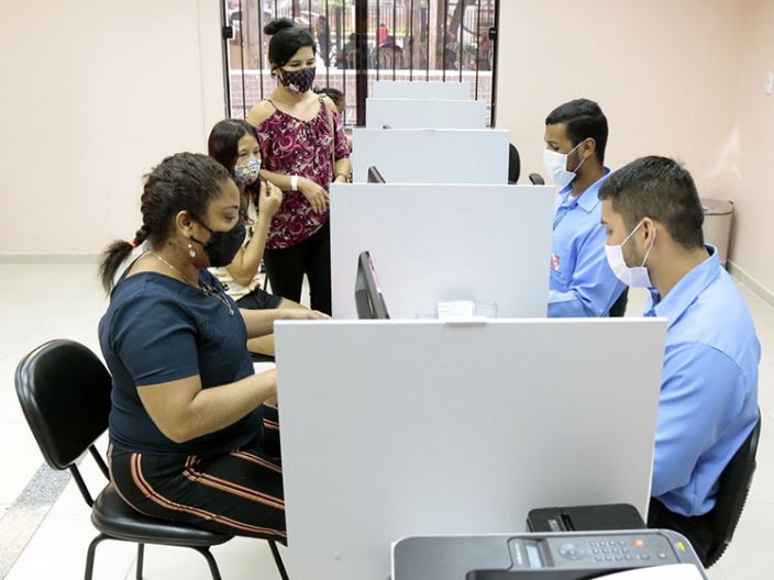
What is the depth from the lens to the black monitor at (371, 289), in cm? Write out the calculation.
Edge pixels: (362, 251), (381, 319)
Actual size across the view ≈ 12.4 cm
Size in the image = √((381 - 362)² + (319 - 251)²) = 71 px
Focal length ≈ 770 px
Depth = focal length · actual size / size in the image = 770 · 12.4 / 71 = 134.5 cm
